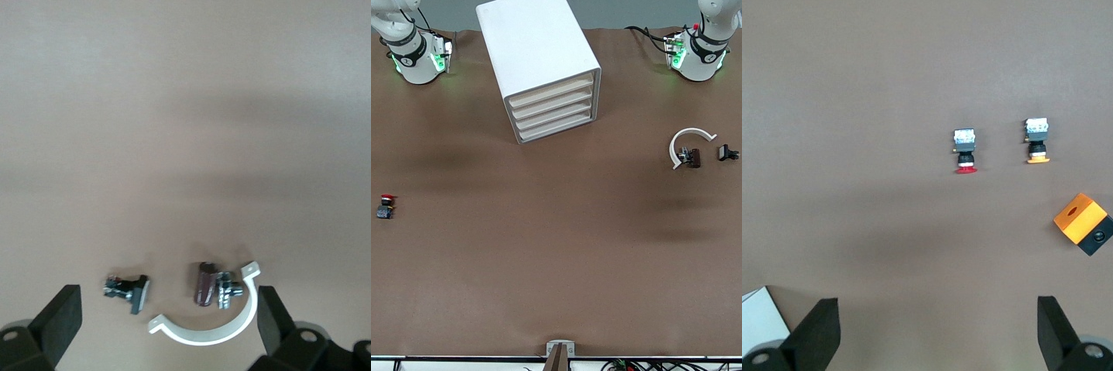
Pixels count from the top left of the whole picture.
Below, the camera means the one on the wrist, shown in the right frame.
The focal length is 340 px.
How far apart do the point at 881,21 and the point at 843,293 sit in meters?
0.523

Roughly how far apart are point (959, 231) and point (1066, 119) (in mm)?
283

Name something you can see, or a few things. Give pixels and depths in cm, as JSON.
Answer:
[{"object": "red-capped button", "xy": [964, 151], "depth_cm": 59.0}, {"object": "orange cube", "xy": [1085, 223], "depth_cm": 52.7}, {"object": "yellow-capped button", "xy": [1037, 139], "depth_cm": 56.3}]

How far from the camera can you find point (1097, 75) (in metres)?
0.553

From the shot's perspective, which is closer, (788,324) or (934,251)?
(934,251)

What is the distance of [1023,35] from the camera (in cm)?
56.2

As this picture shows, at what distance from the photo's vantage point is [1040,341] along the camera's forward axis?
15.9cm

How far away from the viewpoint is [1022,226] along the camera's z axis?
61.9cm

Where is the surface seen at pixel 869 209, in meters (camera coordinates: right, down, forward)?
(-0.108, 0.045, 0.659)

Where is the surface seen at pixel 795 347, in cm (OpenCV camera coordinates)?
(-4.5, 5.6, 12.1)

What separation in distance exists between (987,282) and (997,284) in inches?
0.76

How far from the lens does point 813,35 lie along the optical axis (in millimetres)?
618

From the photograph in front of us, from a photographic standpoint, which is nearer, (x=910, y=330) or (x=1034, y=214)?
(x=1034, y=214)

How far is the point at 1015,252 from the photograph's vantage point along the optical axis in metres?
0.630

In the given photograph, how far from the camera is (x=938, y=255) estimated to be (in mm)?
654

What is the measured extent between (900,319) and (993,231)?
26.3 cm

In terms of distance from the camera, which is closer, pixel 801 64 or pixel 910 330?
pixel 801 64

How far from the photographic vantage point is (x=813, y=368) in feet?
0.438
